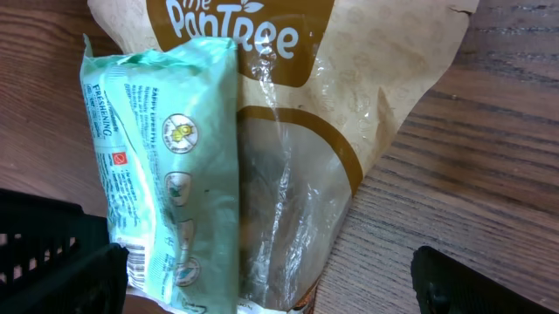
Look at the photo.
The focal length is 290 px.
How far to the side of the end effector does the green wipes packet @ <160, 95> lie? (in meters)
Left 0.04 meters.
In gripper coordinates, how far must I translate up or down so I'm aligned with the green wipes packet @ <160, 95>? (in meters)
Up 0.05 meters.
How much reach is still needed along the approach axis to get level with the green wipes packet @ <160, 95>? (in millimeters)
27 millimeters.
